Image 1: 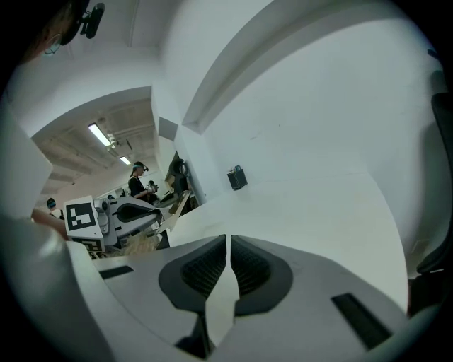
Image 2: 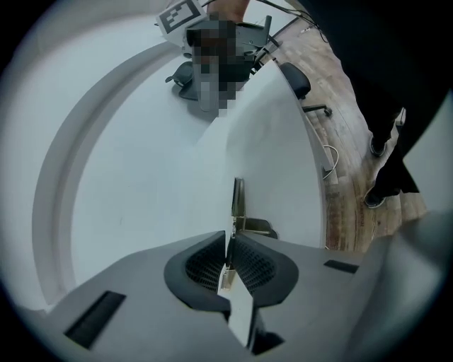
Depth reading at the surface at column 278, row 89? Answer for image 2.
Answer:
Around 6.4 inches.
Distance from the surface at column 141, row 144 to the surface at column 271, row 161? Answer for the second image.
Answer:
approx 27.2 inches
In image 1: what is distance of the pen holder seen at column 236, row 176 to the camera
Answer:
Approximately 29.3 inches.
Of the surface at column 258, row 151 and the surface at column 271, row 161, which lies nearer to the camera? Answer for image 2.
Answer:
The surface at column 271, row 161.
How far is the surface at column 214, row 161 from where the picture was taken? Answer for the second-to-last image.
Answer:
Roughly 41.3 inches from the viewpoint.
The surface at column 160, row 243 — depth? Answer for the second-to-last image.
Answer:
Roughly 38.4 inches.
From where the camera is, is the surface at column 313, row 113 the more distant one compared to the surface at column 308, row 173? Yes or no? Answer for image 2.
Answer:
yes
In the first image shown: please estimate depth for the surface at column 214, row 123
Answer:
Approximately 32.8 inches.
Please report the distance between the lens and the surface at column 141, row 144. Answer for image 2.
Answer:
The surface at column 141, row 144 sits about 20.2 inches away.
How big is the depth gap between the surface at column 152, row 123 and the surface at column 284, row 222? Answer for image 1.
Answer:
My estimate is 92.9 inches.
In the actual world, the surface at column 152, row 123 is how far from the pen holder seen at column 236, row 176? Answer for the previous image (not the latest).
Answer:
That's roughly 136.5 inches.
